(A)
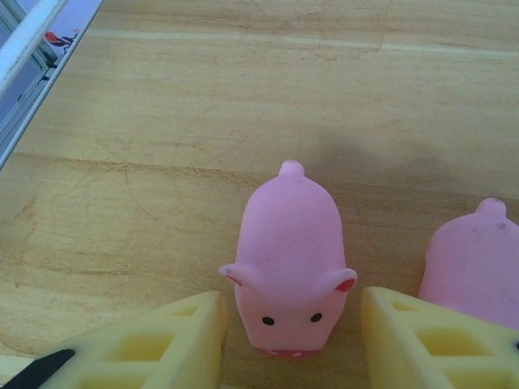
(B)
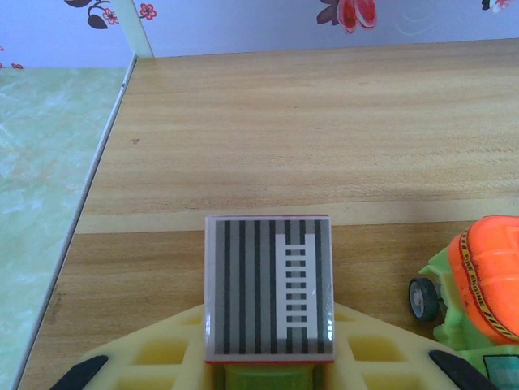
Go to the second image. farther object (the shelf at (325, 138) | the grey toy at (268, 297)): The shelf
